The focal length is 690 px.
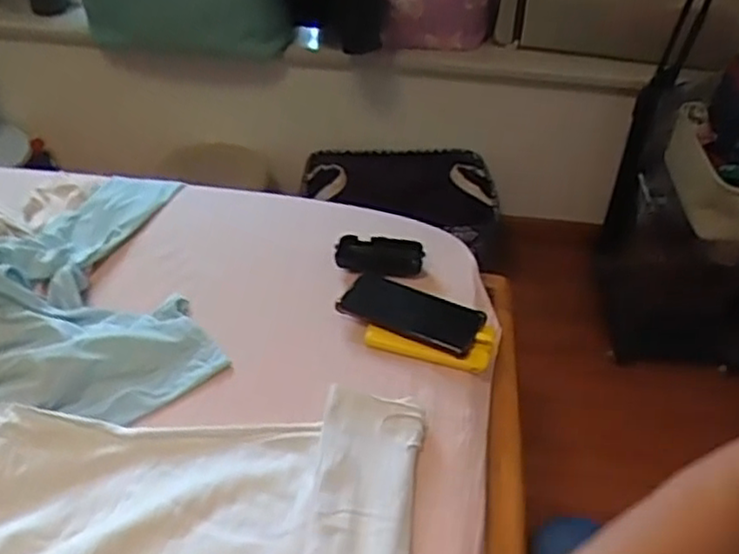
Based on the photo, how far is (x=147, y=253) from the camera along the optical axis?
2.923ft

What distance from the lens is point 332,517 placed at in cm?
60.0

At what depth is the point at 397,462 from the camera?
2.100 feet

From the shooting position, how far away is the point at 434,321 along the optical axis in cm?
80.2

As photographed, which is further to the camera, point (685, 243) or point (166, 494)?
point (685, 243)

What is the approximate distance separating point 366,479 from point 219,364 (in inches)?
8.58

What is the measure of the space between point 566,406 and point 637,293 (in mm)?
272

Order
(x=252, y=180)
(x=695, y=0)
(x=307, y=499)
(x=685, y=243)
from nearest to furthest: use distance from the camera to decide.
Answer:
(x=307, y=499) → (x=695, y=0) → (x=685, y=243) → (x=252, y=180)

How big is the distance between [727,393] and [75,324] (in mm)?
1214

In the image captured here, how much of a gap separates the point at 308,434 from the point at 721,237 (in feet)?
2.868

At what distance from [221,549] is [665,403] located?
1.059 metres

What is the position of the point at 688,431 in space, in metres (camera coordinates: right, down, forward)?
(0.642, 0.312, 1.367)

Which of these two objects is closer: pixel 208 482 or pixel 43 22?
pixel 208 482

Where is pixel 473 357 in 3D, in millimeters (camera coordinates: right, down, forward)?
(113, 88, 742)

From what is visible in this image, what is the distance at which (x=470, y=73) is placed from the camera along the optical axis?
4.695ft

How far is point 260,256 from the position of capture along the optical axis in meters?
0.848

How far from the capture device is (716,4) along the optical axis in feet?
3.876

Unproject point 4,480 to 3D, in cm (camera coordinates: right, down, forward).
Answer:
(-33.6, 18.8, 64.4)

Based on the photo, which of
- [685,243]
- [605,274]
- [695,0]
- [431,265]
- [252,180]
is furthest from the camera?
[252,180]

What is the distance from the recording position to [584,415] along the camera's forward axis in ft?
4.537

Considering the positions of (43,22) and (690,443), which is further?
(43,22)

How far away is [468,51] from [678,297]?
0.650 m

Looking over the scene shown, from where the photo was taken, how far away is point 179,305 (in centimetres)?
80.0
